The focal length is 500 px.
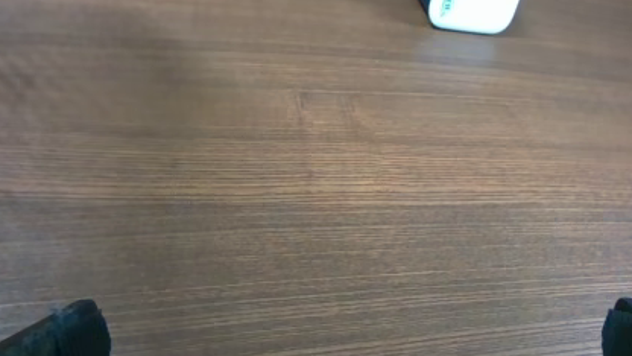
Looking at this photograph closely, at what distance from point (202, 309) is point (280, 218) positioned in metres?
0.06

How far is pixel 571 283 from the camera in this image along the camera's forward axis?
0.27 metres

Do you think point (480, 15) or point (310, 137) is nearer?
point (310, 137)

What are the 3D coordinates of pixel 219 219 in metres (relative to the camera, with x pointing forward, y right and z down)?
(0.264, -0.049, 0.021)

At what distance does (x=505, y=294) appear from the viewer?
25.8cm

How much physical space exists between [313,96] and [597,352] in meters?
0.23

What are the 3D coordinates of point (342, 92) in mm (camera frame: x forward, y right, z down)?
(357, 20, -63)

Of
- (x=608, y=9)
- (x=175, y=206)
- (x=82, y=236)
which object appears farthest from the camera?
(x=608, y=9)

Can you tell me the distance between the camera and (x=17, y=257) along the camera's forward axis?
233 millimetres

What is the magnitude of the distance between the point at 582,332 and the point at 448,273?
75mm

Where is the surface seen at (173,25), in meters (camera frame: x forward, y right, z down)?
(0.381, -0.107, -0.117)

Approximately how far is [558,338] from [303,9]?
1.065 feet

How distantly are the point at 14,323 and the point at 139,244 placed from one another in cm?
5.7

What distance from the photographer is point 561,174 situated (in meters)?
0.33

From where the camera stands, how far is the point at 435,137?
1.109ft

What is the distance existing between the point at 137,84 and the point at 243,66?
74 millimetres

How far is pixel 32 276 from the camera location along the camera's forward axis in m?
0.23

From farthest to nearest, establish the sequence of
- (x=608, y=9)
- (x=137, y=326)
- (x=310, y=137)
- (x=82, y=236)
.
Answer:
(x=608, y=9) > (x=310, y=137) > (x=82, y=236) > (x=137, y=326)

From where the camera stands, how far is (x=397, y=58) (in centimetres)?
40.1

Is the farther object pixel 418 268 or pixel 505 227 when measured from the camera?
pixel 505 227

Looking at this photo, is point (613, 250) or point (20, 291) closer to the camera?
point (20, 291)

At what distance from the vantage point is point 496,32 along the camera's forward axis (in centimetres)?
46.2

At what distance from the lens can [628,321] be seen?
3.31 inches
